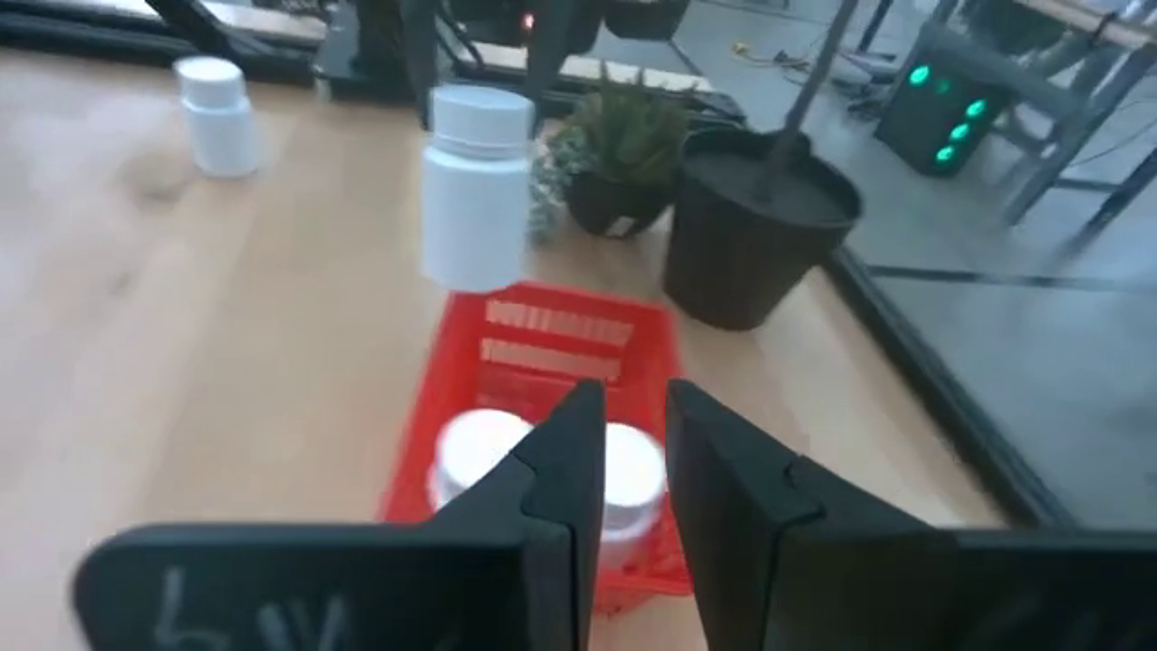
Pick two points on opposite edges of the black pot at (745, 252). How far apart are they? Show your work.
True size ≈ 9.7 cm
Edge pixels: (675, 219), (838, 244)
Size in the image = √((838 - 675)² + (244 - 219)²) = 165 px
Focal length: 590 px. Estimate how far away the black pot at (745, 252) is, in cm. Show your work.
Distance from the camera = focal length × true size / size in the image = 590 × 9.7 / 165 = 34.7 cm
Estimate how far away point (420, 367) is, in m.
0.32
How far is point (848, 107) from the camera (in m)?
3.62
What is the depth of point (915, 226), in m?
2.58
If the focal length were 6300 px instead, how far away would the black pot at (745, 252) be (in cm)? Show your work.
Distance from the camera = focal length × true size / size in the image = 6300 × 9.7 / 165 = 370.4 cm
